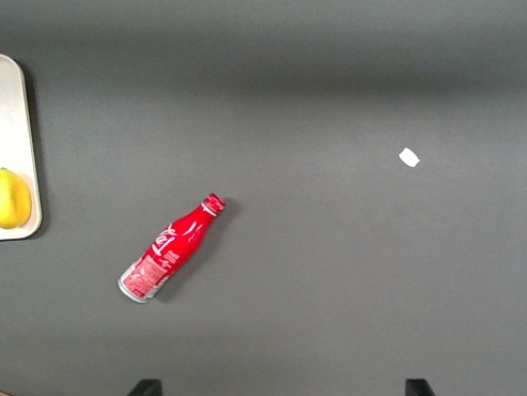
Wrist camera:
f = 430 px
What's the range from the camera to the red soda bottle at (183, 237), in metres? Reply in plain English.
Maybe 0.545 metres.
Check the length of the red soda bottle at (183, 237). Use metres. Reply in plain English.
About 0.179 metres, I think.
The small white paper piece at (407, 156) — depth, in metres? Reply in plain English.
Close to 0.578 metres.
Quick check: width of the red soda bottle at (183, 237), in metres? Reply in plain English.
Best guess: 0.048 metres.
